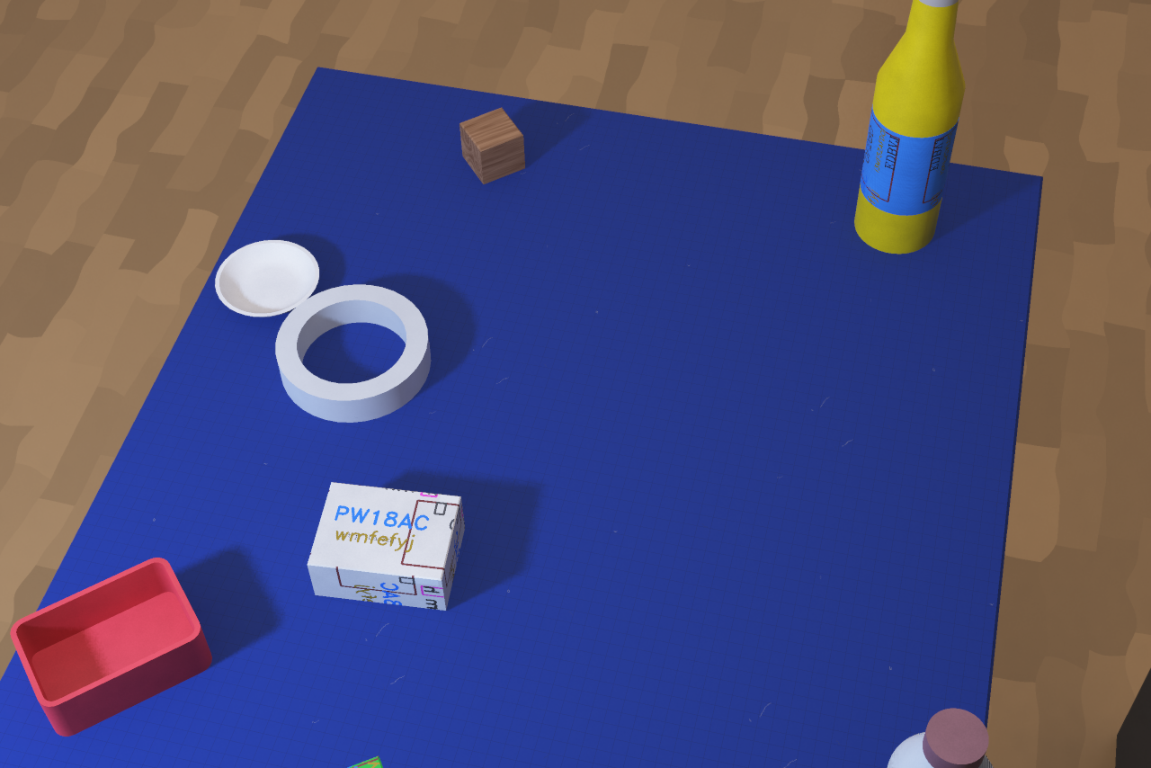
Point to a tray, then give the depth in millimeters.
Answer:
[111, 646], 1032 millimeters

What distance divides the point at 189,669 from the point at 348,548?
0.392ft

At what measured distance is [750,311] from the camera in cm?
119.8

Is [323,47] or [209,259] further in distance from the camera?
[323,47]

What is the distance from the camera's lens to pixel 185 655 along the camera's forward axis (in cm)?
100.1

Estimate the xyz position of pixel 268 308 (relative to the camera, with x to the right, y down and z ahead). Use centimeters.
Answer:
(-22.1, -5.5, 120.4)

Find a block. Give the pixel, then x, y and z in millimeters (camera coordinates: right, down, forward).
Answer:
[492,146], at (-63, -179, 1259)

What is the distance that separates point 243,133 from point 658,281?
1.481 m

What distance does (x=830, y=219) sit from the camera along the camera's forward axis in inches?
49.37

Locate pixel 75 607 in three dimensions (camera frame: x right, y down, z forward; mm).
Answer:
(-305, 136, 1020)

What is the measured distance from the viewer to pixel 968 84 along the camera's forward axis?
259.0 centimetres

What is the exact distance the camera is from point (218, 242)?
7.898 feet

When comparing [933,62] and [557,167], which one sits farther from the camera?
[557,167]

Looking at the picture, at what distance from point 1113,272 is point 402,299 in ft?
4.770

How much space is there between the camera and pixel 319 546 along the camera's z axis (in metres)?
1.035

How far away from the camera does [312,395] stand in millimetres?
1127

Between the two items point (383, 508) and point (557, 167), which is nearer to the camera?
point (383, 508)

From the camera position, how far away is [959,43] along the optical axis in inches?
104.34

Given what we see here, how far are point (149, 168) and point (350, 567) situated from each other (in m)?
1.623
